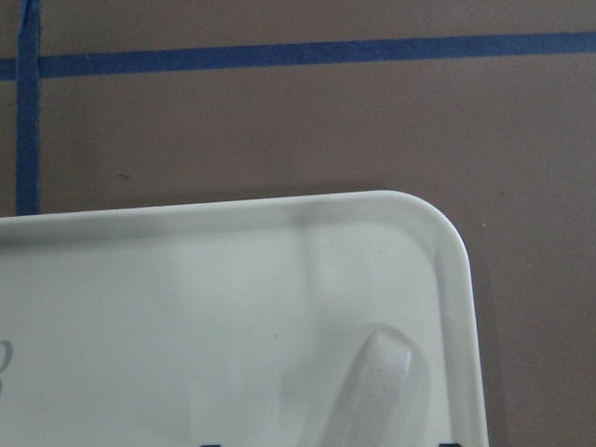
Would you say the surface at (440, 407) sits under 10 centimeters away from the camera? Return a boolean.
False

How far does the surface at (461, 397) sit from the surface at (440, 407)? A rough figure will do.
1 centimeter.

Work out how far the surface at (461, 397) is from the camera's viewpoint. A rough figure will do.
18 centimeters.

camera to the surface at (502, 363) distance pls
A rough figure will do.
18 centimeters.

